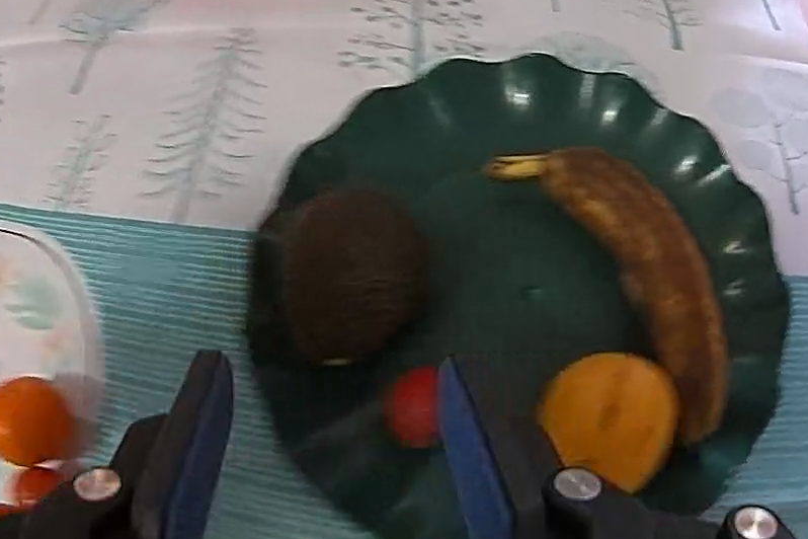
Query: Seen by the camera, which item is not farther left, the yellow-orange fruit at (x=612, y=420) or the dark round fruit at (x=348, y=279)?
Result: The yellow-orange fruit.
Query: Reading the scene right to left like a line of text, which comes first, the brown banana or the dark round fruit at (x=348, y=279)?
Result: The brown banana.
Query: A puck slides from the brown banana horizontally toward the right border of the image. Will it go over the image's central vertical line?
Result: No.
